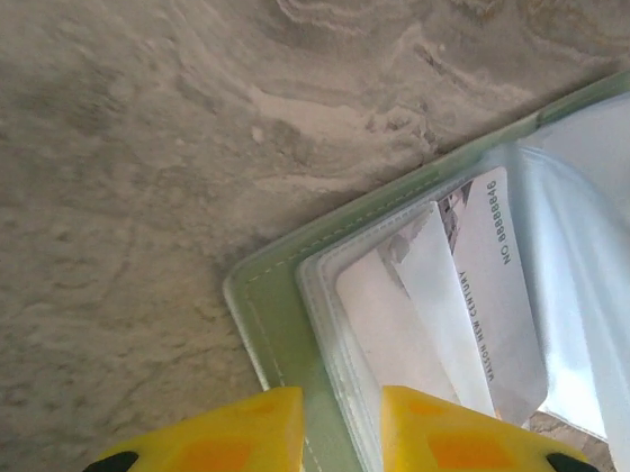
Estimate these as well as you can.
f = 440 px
Which is closer to where the photo was taken from, point (450,154) or the counter near (116,199)? Reply in plain English.
That would be the counter near (116,199).

How distant is point (462,128) from point (314,330)? Reply in plain English.
About 6.5 cm.

Between point (314,330) and point (115,210), which is at greater depth? Reply in plain English.
It would be point (314,330).

What is the distance between the camera and the card holder near (264,323)? Reply in plain English.
Around 9.4 cm.

Determine whether point (158,209) or point (398,37) is closer to the camera. Reply in plain English.
point (158,209)

Report the depth value at point (462,128). Reply in plain English.
It's 11.5 cm away.

